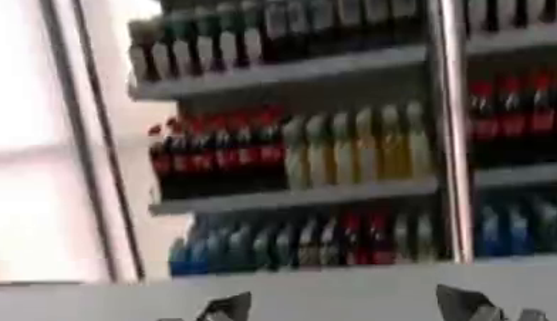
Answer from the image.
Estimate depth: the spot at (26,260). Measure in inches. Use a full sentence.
The z-distance from the camera to the spot at (26,260) is 100.9 in.
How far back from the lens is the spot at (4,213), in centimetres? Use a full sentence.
The distance between the lens and the spot at (4,213) is 254.0 cm.
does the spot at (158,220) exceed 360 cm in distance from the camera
no
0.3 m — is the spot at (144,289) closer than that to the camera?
no
